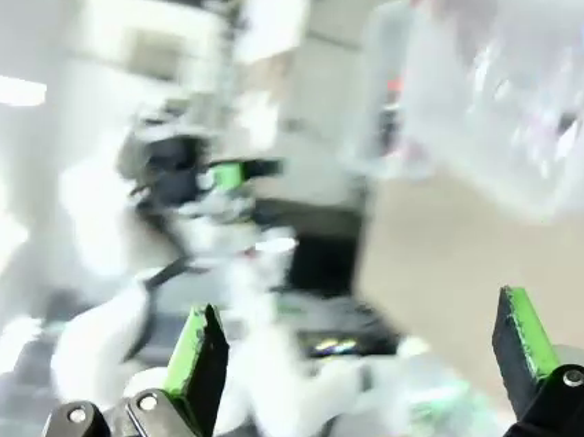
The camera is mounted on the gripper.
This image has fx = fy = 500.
**What distance separates point <467, 316> from the camera?
A) 170 mm
B) 732 mm
C) 353 mm
D) 82 mm**
B) 732 mm

**How far is point <367, 297> from me, looking through this camera?
A) 558 mm
B) 1061 mm
C) 154 mm
D) 293 mm**
B) 1061 mm

**Let me know the depth of point <133, 28>.
A) 3179 mm
B) 2130 mm
C) 4744 mm**
C) 4744 mm

**I'm trying to tell which is farther from the camera, point <197, 21> or point <439, 311>.
A) point <439, 311>
B) point <197, 21>**
B) point <197, 21>

